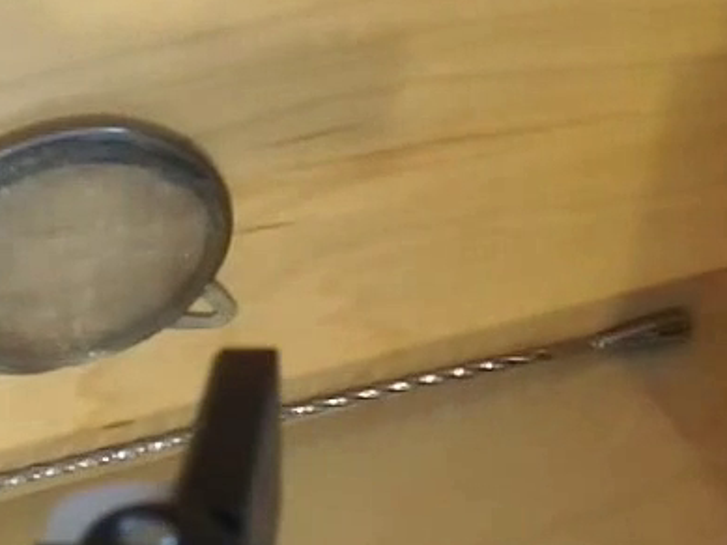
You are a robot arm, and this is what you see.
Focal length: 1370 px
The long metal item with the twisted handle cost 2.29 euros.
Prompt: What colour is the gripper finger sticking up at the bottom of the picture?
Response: Black

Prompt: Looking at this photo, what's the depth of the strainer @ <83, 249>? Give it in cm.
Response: It's 32.3 centimeters away.

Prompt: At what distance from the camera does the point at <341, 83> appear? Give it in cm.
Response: 32.0 centimeters, roughly.

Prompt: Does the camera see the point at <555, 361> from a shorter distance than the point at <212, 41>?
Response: No.

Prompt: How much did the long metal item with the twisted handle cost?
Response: It cost 2.29 euros.

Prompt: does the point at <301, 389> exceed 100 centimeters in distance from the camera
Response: No.

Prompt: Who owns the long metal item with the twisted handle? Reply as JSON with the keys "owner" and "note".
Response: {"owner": null, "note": "The photo can't show who owns it."}

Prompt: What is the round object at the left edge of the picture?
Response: A mesh strainer

